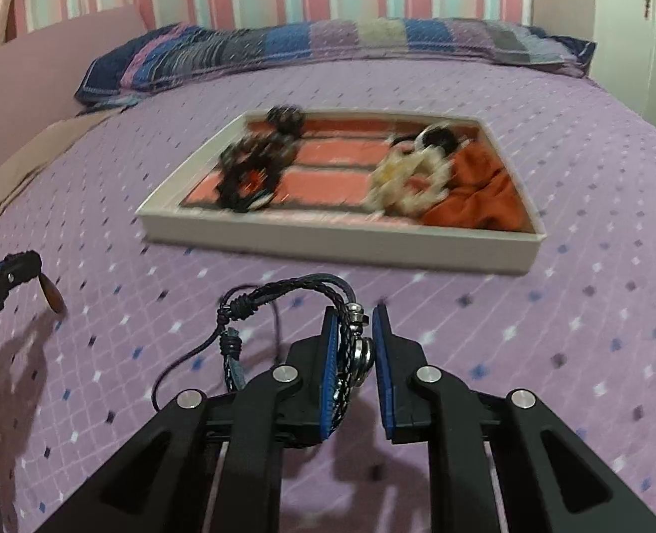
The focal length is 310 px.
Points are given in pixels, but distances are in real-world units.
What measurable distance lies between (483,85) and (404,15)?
1072 mm

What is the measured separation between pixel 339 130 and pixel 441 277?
0.894ft

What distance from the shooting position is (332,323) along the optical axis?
11.1 centimetres

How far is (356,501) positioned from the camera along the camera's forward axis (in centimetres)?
11.0

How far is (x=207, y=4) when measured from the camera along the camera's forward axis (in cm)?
117.2

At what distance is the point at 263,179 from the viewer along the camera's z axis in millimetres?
287

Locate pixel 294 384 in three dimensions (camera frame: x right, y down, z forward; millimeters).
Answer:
(-9, 31, 76)

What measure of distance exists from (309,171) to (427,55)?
845 mm

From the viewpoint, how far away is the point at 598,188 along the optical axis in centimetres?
25.6

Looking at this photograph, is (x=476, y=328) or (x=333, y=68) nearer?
(x=476, y=328)

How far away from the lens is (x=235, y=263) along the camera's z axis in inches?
9.11

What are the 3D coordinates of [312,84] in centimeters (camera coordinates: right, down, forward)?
(-4.2, -41.0, 61.6)

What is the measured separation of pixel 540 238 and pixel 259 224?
7.74 inches

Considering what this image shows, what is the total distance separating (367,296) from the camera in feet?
0.645

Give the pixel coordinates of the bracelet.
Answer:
(302, 286)

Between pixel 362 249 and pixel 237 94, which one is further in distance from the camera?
pixel 237 94

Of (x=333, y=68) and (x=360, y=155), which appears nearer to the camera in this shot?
(x=360, y=155)

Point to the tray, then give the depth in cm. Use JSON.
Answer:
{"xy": [332, 236], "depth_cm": 20.8}

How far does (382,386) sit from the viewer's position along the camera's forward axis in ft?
0.255
